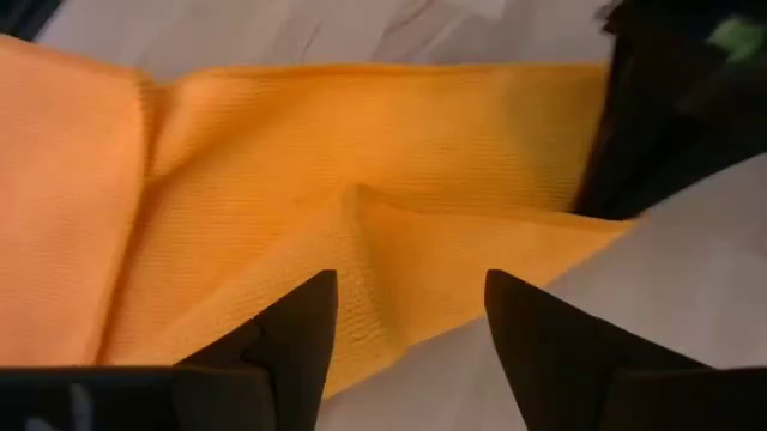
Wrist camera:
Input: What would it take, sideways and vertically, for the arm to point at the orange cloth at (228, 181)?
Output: 7.5 centimeters to the left and 1.3 centimeters up to line up with the orange cloth.
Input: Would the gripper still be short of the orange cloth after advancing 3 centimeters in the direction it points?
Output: Yes
